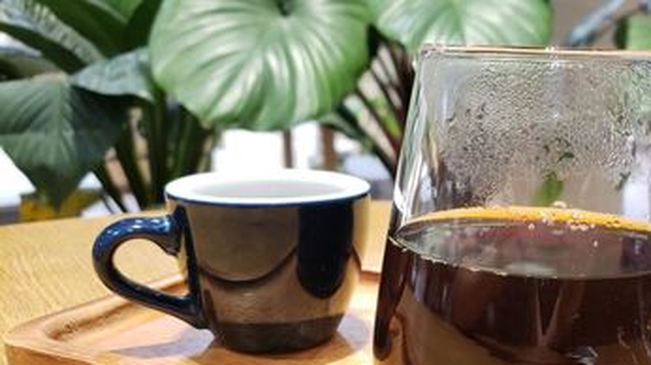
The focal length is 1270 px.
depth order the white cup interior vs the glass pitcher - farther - the white cup interior
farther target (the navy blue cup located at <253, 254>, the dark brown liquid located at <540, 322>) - the navy blue cup
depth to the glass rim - 400 millimeters
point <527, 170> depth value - 419 millimeters
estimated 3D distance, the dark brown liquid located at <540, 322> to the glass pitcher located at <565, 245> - 38 millimeters
